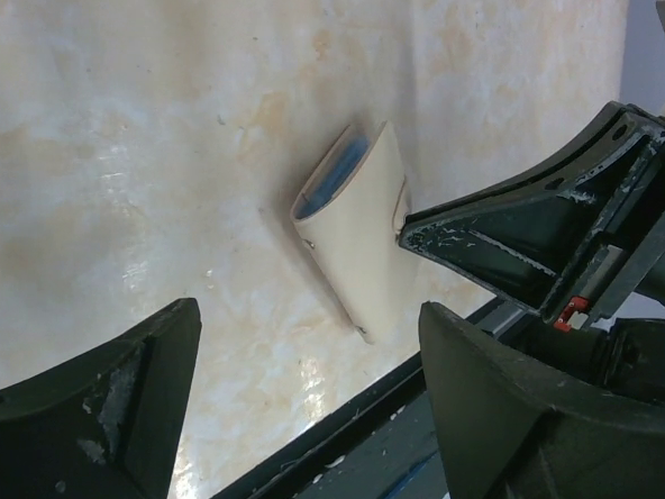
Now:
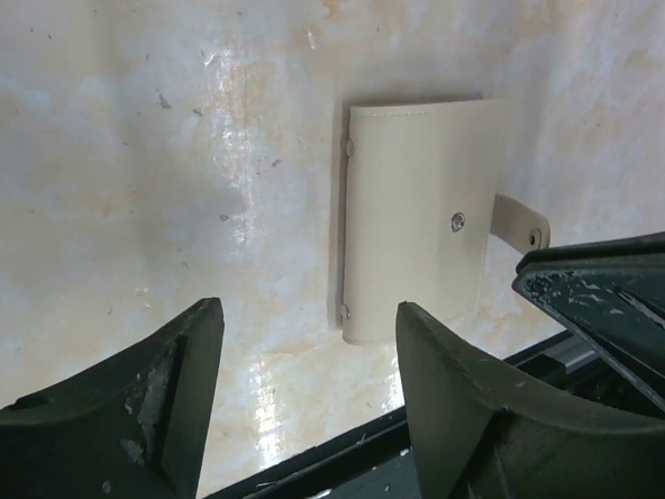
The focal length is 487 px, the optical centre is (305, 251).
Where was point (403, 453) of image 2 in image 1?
[392, 418]
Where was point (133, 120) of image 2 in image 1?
[200, 133]
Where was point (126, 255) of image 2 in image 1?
[195, 242]
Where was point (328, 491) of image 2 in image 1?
[342, 458]
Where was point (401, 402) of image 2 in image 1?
[388, 370]
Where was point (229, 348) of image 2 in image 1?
[267, 323]
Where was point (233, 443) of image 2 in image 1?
[272, 413]
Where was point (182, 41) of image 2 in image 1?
[231, 74]
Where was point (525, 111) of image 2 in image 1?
[442, 126]
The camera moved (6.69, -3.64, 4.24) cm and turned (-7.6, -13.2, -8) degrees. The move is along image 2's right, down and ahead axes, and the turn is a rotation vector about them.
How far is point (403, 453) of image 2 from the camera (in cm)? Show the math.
Match in image 1: (392, 418)
Lens distortion: small
Corrected for the turn = (392, 418) rotated by (7.6, 13.2, 8) degrees = (488, 375)
Disparity in x = 488 - 403 = 85 px
Pixels from centre = 488 - 305 = 183 px
Depth = (focal length × move right - pixels from centre × move ahead) / disparity = (487 × 6.69 - 183 × 4.24) / 85 = (3258.03 - 775.92) / 85 = 2482.11 / 85 = 29.2 cm
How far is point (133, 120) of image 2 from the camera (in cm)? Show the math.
Match in image 1: (200, 133)
Lens distortion: small
Corrected for the turn = (200, 133) rotated by (7.6, 13.2, 8) degrees = (334, 59)
Disparity in x = 334 - 133 = 201 px
Pixels from centre = 334 - 305 = 29 px
Depth = (focal length × move right - pixels from centre × move ahead) / disparity = (487 × 6.69 - 29 × 4.24) / 201 = (3258.03 - 122.96) / 201 = 3135.07 / 201 = 15.6 cm
